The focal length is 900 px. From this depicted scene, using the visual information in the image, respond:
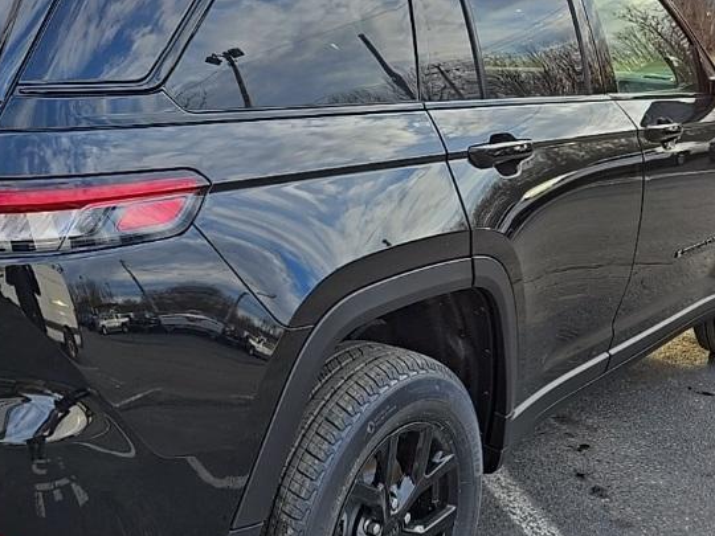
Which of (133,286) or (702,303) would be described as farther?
(702,303)

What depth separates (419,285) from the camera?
2.14 metres

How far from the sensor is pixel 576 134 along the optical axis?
110 inches

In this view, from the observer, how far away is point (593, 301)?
3025mm

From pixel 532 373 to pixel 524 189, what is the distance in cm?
58

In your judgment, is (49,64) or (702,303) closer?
(49,64)

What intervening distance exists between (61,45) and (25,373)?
584 mm

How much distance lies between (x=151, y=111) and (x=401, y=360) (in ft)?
2.96

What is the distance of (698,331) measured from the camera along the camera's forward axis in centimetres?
464

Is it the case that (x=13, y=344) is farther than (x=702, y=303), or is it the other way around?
(x=702, y=303)

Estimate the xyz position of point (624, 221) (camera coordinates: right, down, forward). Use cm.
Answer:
(86, -15, 309)

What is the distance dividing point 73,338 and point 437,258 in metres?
1.00

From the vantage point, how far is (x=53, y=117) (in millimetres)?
1497

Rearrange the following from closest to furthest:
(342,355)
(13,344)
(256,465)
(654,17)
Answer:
(13,344)
(256,465)
(342,355)
(654,17)

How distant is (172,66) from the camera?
1683 mm

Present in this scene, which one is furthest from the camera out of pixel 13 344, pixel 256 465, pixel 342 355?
pixel 342 355

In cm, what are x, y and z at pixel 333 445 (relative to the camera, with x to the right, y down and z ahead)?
(-6, 38, 194)

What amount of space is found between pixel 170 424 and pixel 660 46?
106 inches

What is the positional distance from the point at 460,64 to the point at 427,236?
0.58 metres

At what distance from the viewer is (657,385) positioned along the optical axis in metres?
4.43

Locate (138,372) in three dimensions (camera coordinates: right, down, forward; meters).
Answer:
(-0.38, 0.18, 1.53)

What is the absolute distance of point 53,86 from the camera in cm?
152

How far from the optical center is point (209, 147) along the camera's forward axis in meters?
1.67
